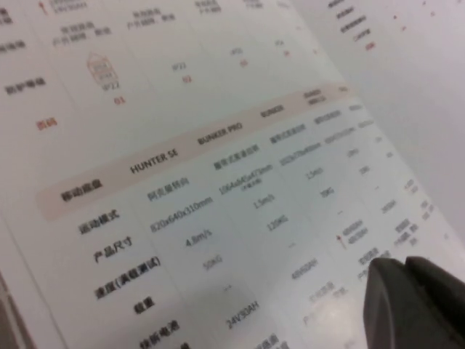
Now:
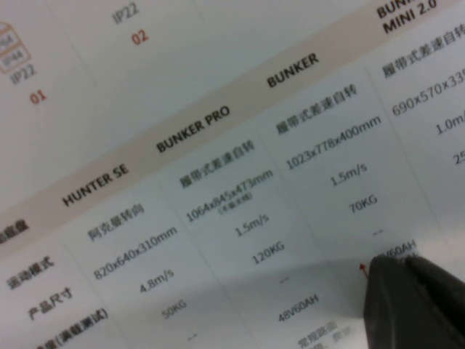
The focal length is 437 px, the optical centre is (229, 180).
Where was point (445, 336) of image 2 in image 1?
on the gripper
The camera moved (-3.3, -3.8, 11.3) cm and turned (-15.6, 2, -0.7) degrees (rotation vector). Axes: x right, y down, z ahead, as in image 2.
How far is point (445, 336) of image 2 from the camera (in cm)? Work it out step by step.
Same point in image 1: it moves with the camera, so can't triangulate
Depth: about 7.6 cm
